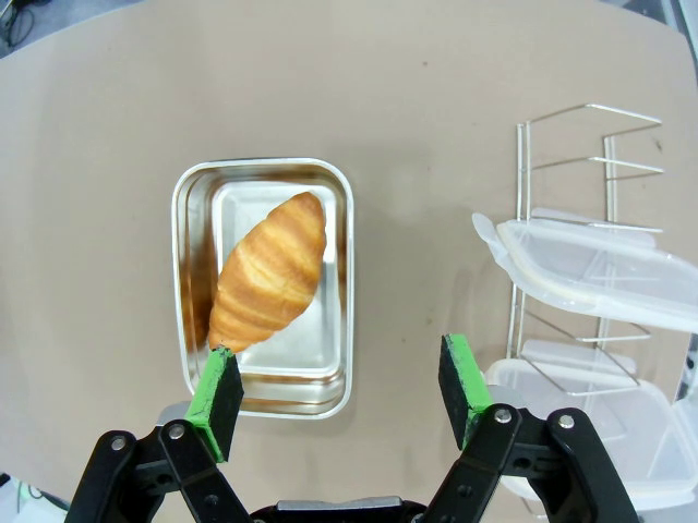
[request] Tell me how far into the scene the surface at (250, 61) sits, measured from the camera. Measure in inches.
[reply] 12 inches
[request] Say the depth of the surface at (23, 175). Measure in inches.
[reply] 13 inches
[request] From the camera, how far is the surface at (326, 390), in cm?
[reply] 33 centimetres
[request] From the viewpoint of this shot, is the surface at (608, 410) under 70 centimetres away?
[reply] Yes
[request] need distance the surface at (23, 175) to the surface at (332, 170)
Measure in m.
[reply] 0.37 metres
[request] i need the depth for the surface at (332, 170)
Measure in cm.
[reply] 28 centimetres
